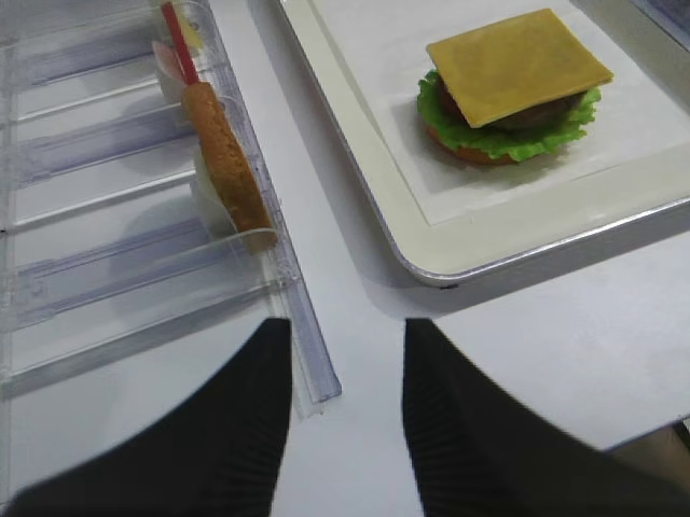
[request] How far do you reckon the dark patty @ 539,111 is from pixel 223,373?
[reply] about 11.5 inches
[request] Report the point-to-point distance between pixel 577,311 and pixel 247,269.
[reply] about 7.6 inches
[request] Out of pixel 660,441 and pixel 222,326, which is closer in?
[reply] pixel 660,441
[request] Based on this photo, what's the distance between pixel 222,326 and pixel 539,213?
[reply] about 8.1 inches
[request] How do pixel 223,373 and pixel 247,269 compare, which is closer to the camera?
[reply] pixel 223,373
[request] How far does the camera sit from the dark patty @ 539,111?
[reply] about 12.8 inches
